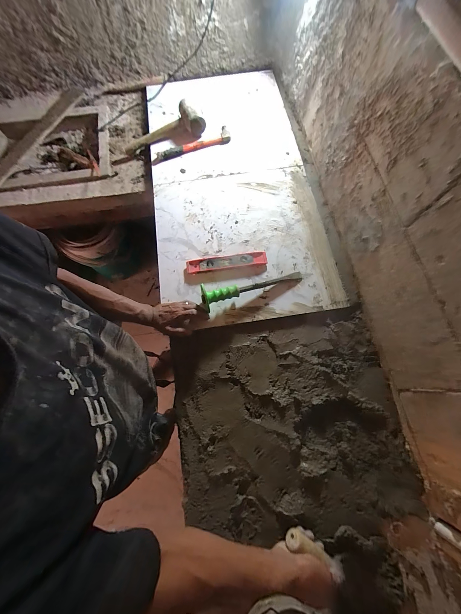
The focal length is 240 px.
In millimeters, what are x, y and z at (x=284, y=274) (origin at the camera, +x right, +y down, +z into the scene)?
(153, -92, 685)

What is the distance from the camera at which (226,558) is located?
1.137 feet

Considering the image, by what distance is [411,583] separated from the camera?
0.485 metres

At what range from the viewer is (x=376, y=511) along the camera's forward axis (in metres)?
0.512

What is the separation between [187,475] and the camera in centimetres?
53.6

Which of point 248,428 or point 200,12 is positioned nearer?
point 248,428

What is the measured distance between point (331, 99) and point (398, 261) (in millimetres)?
502

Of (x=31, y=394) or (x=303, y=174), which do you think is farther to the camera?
(x=303, y=174)

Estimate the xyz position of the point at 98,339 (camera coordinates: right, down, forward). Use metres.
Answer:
(-0.200, 0.049, 0.368)

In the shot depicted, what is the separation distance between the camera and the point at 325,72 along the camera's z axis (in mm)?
665

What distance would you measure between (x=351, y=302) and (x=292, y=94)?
80.2 cm

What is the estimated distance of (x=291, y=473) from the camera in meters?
0.530

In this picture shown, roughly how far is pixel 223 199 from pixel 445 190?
557 mm

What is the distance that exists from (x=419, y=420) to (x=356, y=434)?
0.130 metres

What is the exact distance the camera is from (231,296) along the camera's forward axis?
2.081ft

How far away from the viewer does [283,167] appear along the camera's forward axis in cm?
81.1

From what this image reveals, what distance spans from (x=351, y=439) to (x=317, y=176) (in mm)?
767

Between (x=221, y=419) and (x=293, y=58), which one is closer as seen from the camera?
(x=221, y=419)

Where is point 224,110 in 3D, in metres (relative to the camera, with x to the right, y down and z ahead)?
(-0.024, -0.757, 0.931)

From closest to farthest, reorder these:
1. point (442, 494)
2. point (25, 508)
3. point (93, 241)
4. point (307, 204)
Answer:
point (25, 508) → point (442, 494) → point (307, 204) → point (93, 241)

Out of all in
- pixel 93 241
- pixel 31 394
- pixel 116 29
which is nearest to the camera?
pixel 31 394

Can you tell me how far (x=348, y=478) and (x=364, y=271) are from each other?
482mm

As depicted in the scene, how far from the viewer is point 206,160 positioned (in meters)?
0.809
